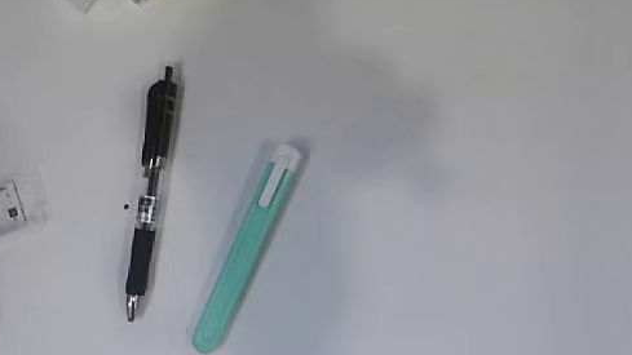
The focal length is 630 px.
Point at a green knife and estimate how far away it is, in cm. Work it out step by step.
Pixel: (247, 249)
Endpoints: (202, 353), (292, 147)
Apparent size = sqrt((292 - 202)**2 + (353 - 147)**2) = 225 px
Physical size ~ 12.8 cm
Distance = focal length * physical size / apparent size = 630 * 12.8 / 225 = 35.8 cm
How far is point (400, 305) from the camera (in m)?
0.356
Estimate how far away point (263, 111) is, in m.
0.363
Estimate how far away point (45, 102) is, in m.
0.379
